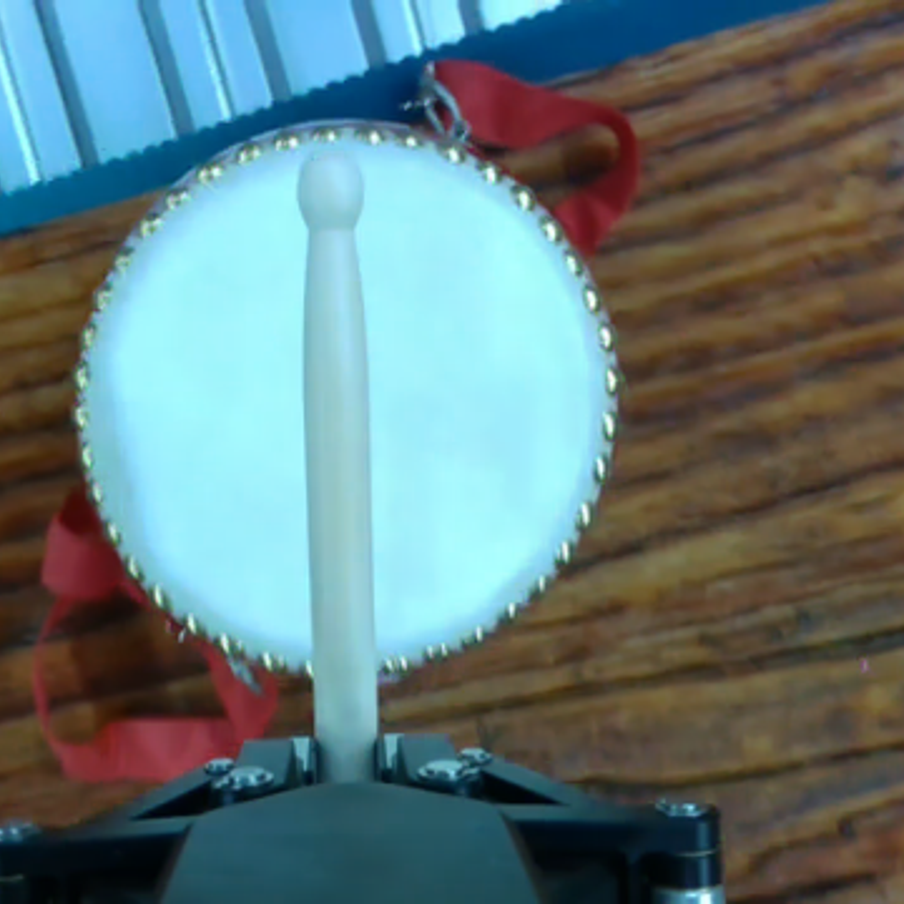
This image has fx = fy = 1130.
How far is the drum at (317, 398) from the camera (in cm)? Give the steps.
Actual size ≈ 16.1 cm
Edges: (79, 398), (616, 398)
Size in the image = 616 - 79 = 537 px
Distance = focal length · actual size / size in the image = 1130 · 16.1 / 537 = 33.9 cm
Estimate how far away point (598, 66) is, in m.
0.45
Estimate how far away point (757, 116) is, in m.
0.45
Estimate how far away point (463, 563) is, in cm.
34.1
